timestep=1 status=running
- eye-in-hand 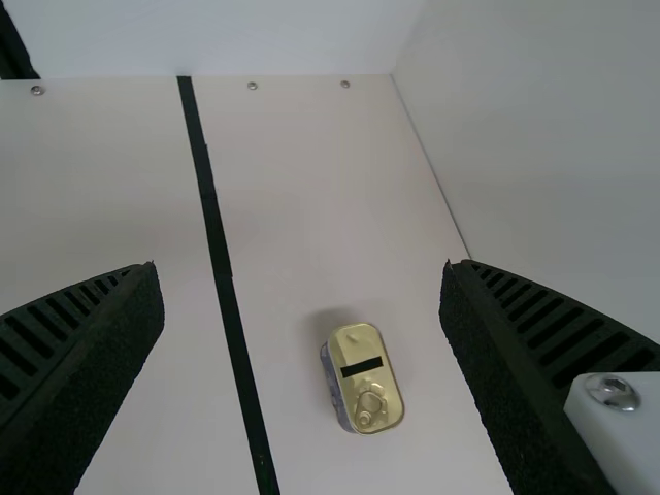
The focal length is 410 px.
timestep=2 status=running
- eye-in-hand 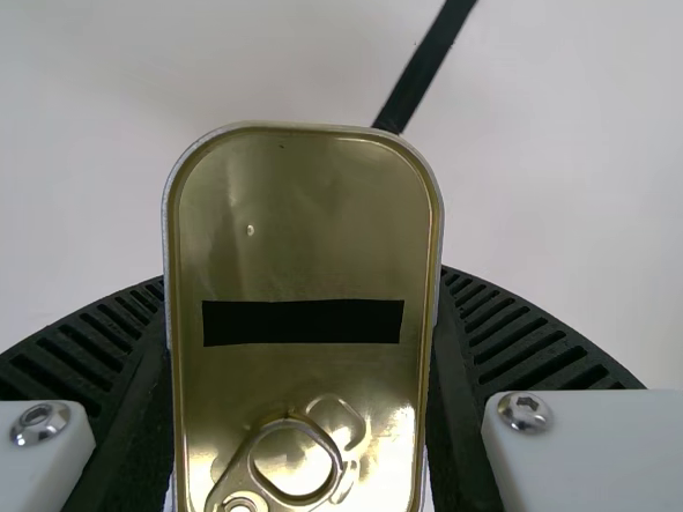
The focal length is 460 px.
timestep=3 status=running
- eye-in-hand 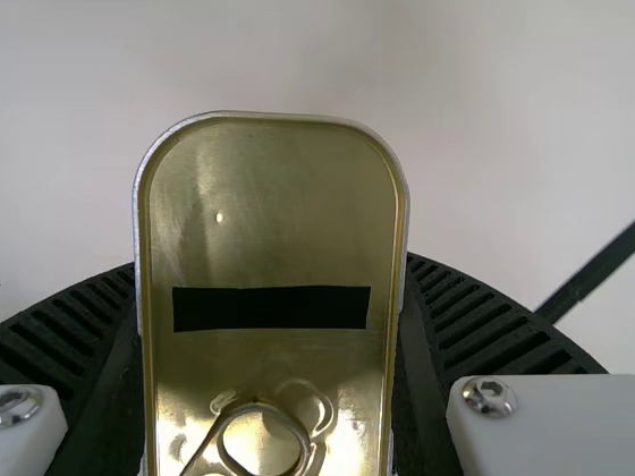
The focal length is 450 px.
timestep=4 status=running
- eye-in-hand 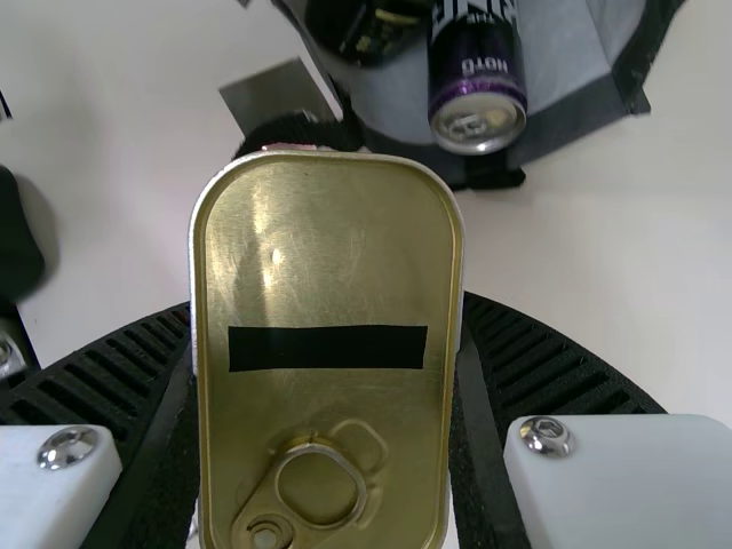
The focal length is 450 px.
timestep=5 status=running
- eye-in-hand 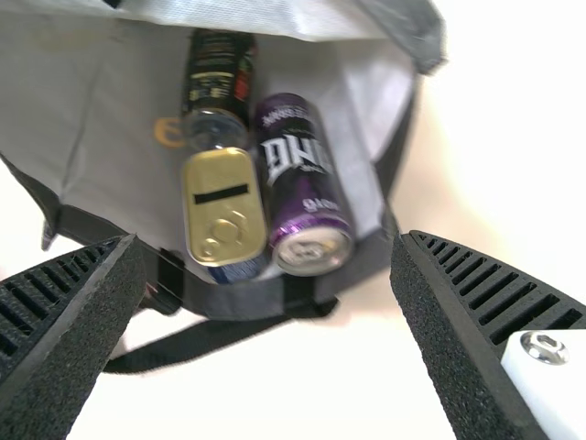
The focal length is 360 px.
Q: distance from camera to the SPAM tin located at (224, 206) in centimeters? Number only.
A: 26.9
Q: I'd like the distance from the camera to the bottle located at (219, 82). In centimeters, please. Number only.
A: 30.0
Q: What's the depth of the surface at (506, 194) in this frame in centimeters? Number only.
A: 31.3
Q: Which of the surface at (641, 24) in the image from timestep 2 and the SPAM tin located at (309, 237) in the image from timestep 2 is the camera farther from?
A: surface at (641, 24) in the image from timestep 2
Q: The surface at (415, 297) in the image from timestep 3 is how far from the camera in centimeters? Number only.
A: 9.6
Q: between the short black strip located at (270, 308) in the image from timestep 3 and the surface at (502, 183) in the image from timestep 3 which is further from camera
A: surface at (502, 183) in the image from timestep 3
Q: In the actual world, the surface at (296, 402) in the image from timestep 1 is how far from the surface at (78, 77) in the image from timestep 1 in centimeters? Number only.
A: 46.7
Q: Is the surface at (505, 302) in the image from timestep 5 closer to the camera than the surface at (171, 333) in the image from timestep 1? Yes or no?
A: yes
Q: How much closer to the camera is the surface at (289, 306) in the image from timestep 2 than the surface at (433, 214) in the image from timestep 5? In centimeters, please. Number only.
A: 21.6
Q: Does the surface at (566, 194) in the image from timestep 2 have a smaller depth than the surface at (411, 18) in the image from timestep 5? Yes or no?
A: no
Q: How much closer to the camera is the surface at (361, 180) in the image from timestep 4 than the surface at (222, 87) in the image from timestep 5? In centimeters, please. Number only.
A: 20.8
